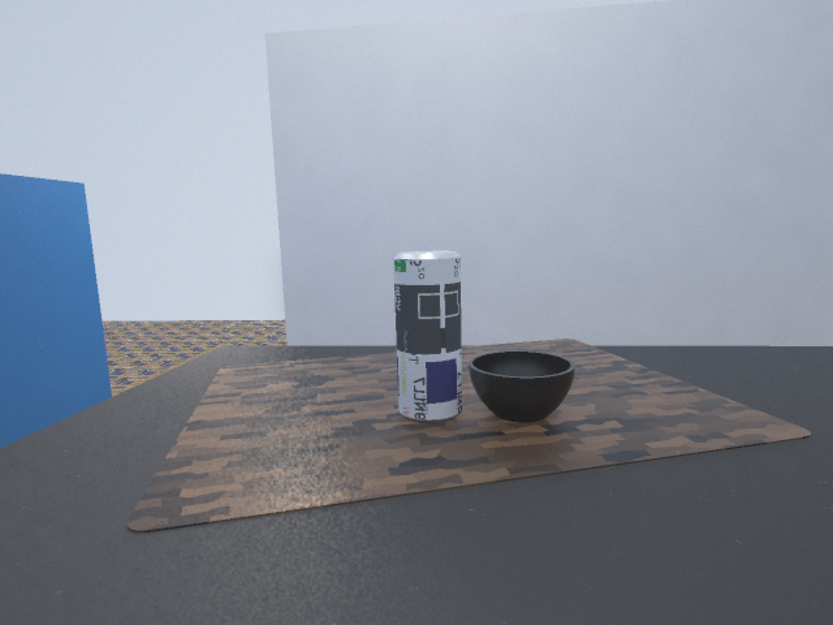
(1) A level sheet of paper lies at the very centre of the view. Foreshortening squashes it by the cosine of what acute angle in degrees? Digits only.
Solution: 81
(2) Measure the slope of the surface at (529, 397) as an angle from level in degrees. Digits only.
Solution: 71
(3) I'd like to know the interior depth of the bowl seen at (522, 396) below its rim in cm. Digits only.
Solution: 3
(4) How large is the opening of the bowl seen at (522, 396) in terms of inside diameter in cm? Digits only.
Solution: 8
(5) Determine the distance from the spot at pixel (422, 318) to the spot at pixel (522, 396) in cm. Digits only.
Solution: 9
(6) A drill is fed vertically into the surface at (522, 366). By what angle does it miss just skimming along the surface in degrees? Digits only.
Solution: 15
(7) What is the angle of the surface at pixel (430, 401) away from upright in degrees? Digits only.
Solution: 0
